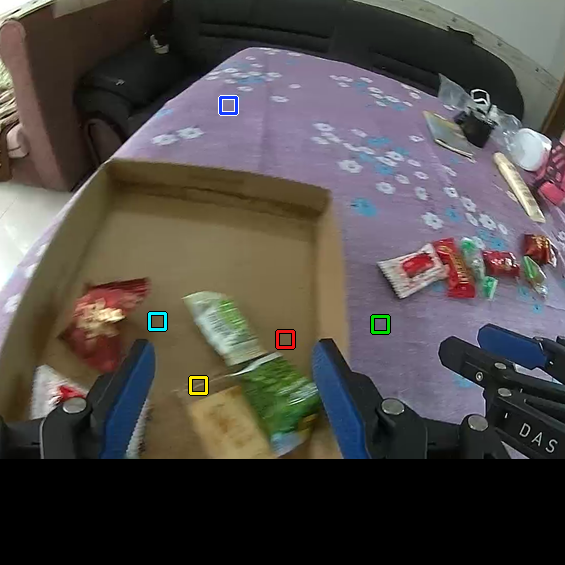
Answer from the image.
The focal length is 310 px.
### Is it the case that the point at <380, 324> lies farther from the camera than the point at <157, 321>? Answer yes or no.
Yes

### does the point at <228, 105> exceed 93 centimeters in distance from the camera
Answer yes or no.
No

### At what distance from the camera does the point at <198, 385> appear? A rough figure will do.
17 centimeters

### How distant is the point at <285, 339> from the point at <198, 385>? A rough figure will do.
7 centimeters

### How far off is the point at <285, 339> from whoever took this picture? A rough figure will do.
21 centimeters

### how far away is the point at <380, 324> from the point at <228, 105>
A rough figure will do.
34 centimeters

